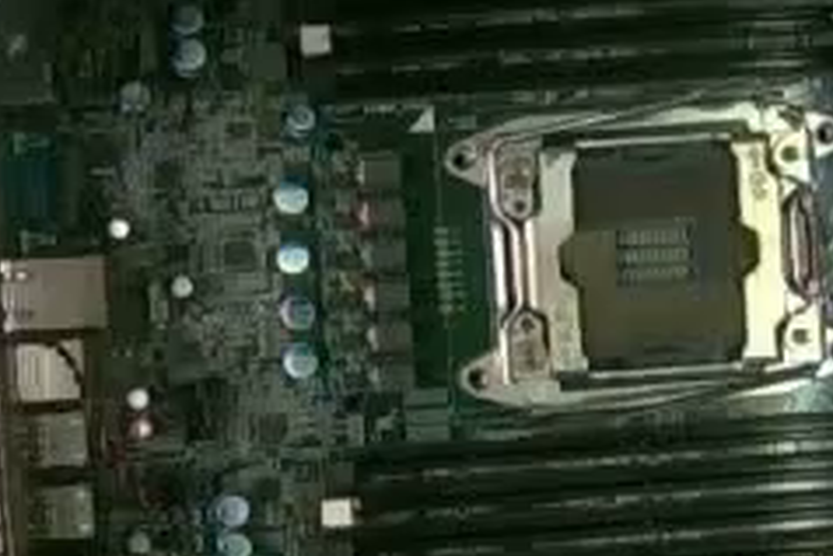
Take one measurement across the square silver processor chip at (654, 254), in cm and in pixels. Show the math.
Physical span ≈ 8.3 cm
Opposite edges: (493, 267), (814, 242)
Span in pixels = √((814 - 493)² + (267 - 242)²) = 322 px
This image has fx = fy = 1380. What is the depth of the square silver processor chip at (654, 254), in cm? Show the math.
Distance from the camera = focal length × physical span / span in pixels = 1380 × 8.3 / 322 = 35.6 cm
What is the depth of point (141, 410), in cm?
34.4
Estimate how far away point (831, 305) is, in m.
0.355
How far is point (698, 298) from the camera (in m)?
0.353
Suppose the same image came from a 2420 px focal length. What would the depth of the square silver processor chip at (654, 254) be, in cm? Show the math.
Distance from the camera = focal length × physical span / span in pixels = 2420 × 8.3 / 322 = 62.4 cm
